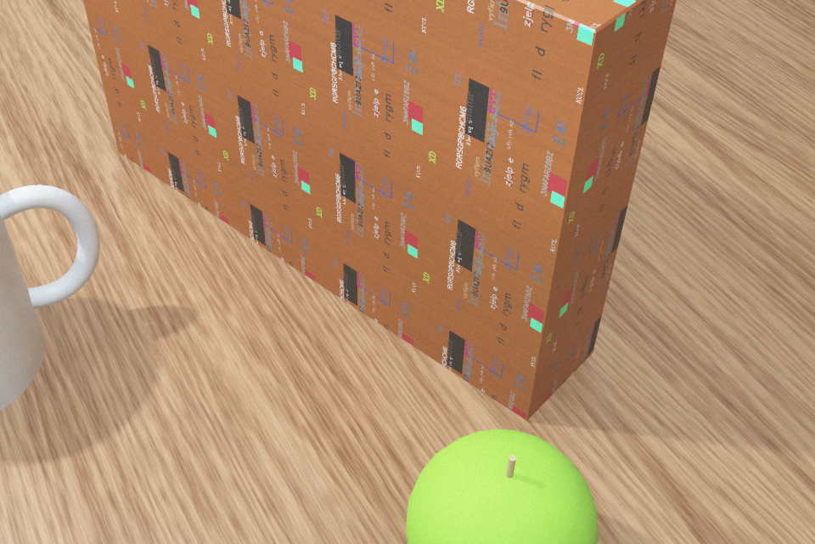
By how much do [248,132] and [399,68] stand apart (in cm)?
12.0

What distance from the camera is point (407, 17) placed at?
34.3 cm

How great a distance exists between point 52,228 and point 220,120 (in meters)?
0.121

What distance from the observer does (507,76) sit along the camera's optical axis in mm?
326

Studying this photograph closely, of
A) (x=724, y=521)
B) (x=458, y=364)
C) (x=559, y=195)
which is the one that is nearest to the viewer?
(x=559, y=195)

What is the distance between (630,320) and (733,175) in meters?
0.142

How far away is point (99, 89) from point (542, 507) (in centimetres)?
42.3

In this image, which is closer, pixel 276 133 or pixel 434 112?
pixel 434 112

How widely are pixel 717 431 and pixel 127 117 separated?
1.144 ft

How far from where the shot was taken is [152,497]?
395mm

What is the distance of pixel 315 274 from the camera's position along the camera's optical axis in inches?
19.03

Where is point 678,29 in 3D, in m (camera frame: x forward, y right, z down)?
(0.681, 0.193, -0.173)

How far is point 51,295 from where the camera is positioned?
44.2 cm

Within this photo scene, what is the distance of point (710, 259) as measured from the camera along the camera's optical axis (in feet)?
1.664

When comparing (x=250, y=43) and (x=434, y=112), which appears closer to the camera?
(x=434, y=112)

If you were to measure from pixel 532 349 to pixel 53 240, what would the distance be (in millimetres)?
268

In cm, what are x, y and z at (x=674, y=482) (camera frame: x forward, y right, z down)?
(40.6, 11.3, 8.9)

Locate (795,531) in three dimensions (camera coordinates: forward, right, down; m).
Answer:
(0.390, 0.158, 0.106)

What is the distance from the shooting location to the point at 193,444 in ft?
1.359

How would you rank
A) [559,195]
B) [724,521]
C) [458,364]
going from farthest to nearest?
[458,364] → [724,521] → [559,195]

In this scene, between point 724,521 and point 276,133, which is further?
point 276,133

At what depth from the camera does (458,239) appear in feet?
1.282

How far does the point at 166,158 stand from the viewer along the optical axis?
52.5cm
